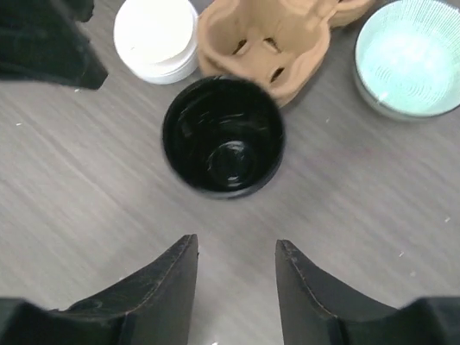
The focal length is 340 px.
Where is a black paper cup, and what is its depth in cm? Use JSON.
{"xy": [223, 138], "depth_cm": 32.3}
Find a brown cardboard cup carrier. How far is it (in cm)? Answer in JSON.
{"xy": [266, 39], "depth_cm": 33.3}
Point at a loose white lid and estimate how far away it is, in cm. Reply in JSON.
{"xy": [154, 34], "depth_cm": 33.7}
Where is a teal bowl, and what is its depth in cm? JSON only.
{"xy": [419, 56], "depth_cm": 33.1}
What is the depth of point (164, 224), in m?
0.345
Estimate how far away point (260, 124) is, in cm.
28.1
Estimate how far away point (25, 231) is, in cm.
35.1
